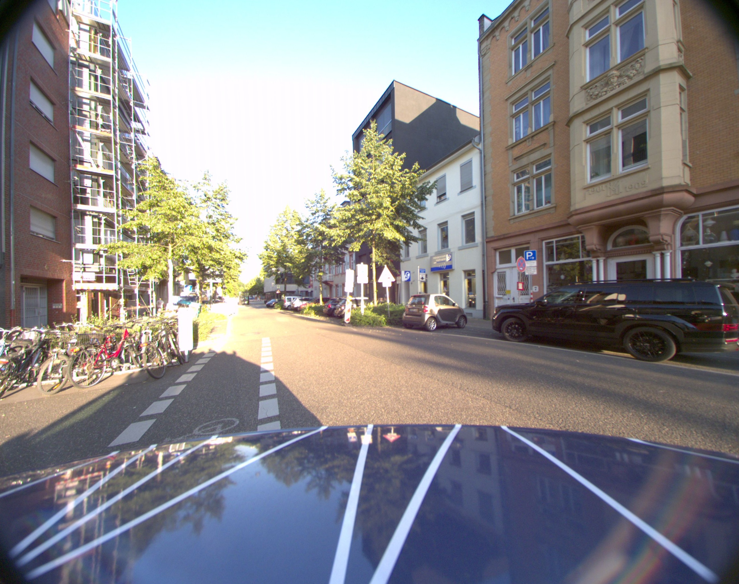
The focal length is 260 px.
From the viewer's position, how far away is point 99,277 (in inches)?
649

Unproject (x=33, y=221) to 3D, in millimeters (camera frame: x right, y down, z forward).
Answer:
(-14741, -3189, 11328)

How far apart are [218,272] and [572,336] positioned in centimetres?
2385

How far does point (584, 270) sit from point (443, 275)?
7.77 metres

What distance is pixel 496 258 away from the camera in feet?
46.6

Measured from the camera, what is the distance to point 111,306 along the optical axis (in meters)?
18.1

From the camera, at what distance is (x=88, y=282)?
1389 cm

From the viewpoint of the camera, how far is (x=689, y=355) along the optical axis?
492 cm

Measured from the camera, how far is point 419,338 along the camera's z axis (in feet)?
30.7

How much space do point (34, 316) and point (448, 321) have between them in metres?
18.8

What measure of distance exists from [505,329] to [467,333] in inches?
125

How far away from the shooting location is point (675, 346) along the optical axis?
5179 mm

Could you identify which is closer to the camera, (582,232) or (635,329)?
(635,329)

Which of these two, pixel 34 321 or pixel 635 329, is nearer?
pixel 635 329

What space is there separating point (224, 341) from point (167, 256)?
4.05 metres

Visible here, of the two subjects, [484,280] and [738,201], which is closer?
[738,201]

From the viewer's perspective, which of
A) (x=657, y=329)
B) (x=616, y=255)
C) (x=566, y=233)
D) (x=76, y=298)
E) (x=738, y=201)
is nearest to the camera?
(x=657, y=329)

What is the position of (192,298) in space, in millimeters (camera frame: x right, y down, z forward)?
(-15450, 318, 22460)

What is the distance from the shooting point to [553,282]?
12833 millimetres

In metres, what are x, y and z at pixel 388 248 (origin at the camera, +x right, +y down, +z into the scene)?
(1.07, -2.85, 16.12)

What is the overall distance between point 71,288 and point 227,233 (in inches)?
327

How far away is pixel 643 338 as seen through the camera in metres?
5.38

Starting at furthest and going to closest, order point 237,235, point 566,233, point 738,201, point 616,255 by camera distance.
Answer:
point 237,235
point 566,233
point 616,255
point 738,201
